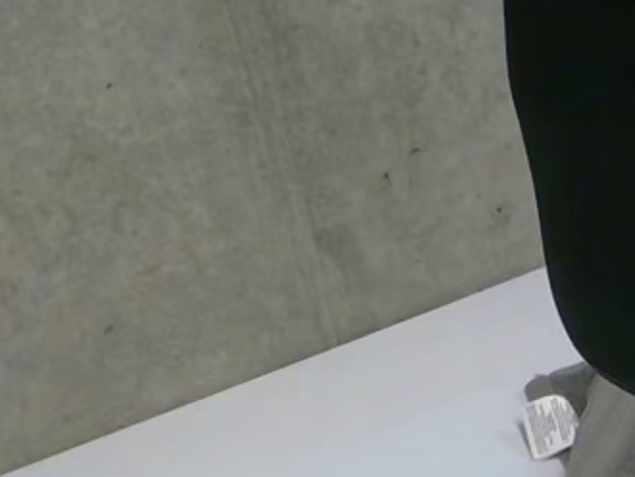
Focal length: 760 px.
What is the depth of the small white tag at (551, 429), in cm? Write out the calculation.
True size: about 4.2 cm
Edge pixels: (542, 399), (559, 452)
Apparent size = sqrt((559 - 542)^2 + (452 - 399)^2) = 56 px
Depth = focal length * true size / apparent size = 760 * 4.2 / 56 = 57.0 cm
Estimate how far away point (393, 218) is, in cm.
76.7
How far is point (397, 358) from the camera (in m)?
0.717
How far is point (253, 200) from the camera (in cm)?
73.2
